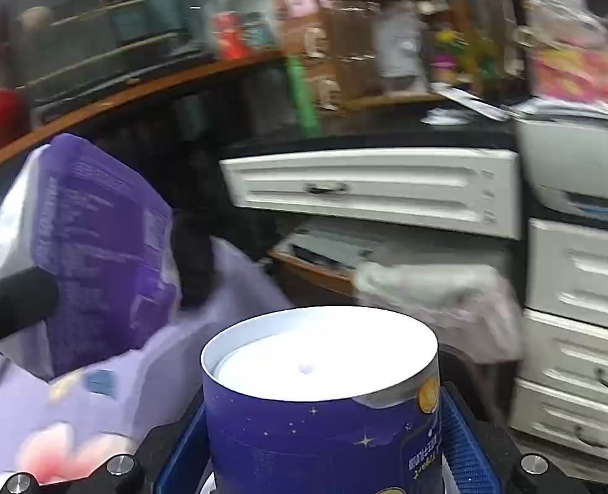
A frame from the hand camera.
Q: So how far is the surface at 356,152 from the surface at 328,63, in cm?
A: That's roughly 41 centimeters.
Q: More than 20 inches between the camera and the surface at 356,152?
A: yes
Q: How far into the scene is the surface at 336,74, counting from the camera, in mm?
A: Close to 941 millimeters.
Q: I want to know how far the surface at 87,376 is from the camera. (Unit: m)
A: 0.27 meters from the camera.
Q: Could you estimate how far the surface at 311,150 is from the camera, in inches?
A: About 32 inches.
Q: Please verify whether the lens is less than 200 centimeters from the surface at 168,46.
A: yes
